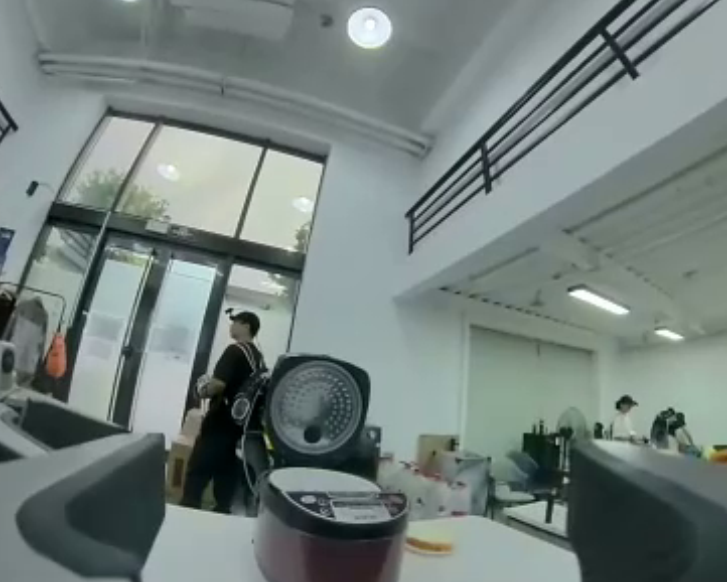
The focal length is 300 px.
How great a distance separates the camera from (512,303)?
13.669 ft

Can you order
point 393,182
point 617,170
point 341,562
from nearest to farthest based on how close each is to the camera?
point 341,562
point 617,170
point 393,182

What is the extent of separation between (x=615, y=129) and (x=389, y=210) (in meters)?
3.061

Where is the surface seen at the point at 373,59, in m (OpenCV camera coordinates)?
(0.145, -3.042, 3.443)

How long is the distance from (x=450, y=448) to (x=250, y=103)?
542.5cm

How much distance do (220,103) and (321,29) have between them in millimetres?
1710

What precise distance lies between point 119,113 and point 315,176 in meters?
3.239

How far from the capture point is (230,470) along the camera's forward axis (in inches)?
84.12

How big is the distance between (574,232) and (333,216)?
2.803 metres

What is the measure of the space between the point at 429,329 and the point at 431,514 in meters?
2.214

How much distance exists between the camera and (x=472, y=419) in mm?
3781

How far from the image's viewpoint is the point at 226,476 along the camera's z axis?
2123mm

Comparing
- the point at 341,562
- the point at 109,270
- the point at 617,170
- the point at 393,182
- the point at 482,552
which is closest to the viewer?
the point at 341,562

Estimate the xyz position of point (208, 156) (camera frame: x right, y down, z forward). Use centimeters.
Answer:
(-218.1, -192.2, 381.9)

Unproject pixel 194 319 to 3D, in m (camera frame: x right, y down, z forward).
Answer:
(-1.973, 0.324, 3.254)

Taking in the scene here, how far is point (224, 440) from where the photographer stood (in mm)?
2103

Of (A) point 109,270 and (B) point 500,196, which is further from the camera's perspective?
(A) point 109,270

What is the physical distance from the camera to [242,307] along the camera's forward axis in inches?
138.01

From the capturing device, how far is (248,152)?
403.8 cm

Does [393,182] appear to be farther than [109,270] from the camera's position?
Yes

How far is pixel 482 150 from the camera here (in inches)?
111.32

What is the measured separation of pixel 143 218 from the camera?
10.678 feet

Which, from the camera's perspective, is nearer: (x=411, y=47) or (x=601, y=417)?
(x=411, y=47)
